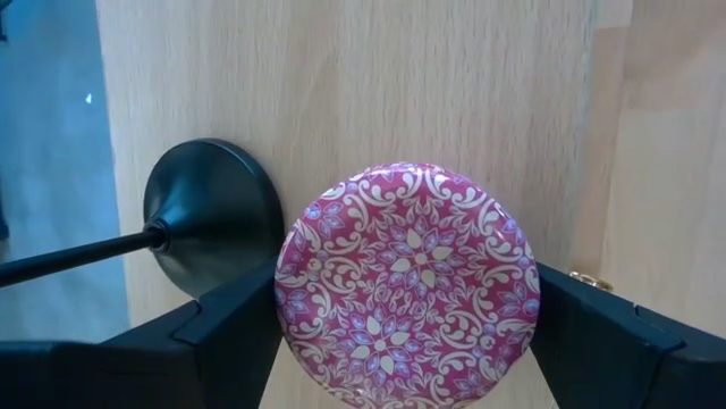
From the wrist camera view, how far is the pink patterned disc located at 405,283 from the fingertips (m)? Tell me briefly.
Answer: 0.024 m, roughly.
